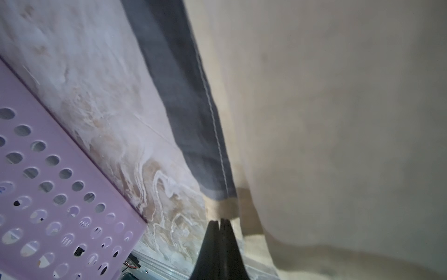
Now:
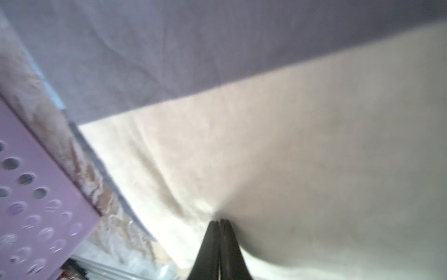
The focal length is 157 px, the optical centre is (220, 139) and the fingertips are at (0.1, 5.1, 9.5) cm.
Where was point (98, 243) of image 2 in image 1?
[145, 242]
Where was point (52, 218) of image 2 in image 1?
[110, 228]
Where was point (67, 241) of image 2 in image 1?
[123, 247]
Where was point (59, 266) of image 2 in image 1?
[122, 262]
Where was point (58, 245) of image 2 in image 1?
[117, 250]
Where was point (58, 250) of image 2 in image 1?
[117, 254]
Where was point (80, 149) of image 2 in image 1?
[126, 172]
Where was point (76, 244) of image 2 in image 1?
[131, 247]
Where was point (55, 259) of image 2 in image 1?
[117, 260]
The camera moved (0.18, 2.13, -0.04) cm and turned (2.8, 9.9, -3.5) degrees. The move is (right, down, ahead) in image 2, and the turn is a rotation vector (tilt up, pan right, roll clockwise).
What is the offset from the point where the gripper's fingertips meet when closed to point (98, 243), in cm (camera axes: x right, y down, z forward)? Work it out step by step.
Same point in image 1: (145, 242)
Lens distortion: small, but non-square pixels can throw off triangulation
Estimated depth: about 22.9 cm
Right of the camera: about -17.9 cm
Down from the camera: about 14.2 cm
From the fingertips = (right, down, depth) - fingertips = (-17.9, 14.2, 22.9) - (0.1, 5.1, 9.5) = (-18.0, 9.1, 13.4) cm
Would the fingertips close on that exact spot? no
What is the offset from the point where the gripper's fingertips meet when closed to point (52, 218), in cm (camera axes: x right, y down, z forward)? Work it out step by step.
Same point in image 1: (110, 228)
Lens distortion: small, but non-square pixels can throw off triangulation
Estimated depth: about 13.9 cm
Right of the camera: about -15.0 cm
Down from the camera: about 6.5 cm
From the fingertips = (right, down, depth) - fingertips = (-15.0, 6.5, 13.9) - (0.1, 5.1, 9.5) = (-15.1, 1.4, 4.4) cm
Would the fingertips close on that exact spot? no
